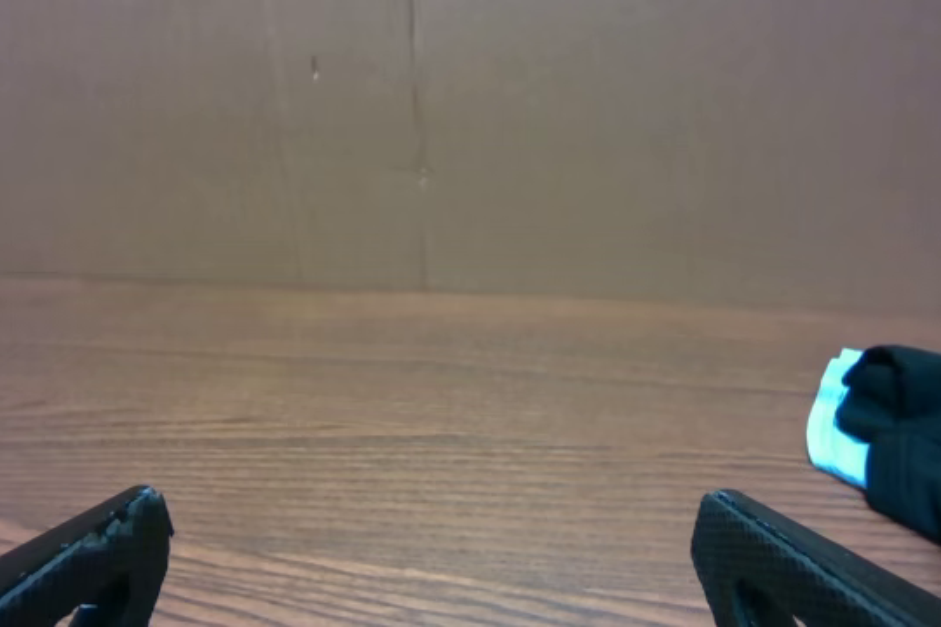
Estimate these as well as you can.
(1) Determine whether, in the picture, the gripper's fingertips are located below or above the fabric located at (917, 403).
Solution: In the picture, the gripper's fingertips are below the fabric located at (917, 403).
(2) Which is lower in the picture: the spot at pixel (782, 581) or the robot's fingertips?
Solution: The spot at pixel (782, 581) is lower in the picture.
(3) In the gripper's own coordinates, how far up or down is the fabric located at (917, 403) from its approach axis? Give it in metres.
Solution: The gripper should go 0.145m down.
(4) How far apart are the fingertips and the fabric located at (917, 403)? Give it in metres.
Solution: Looks like 0.441m.
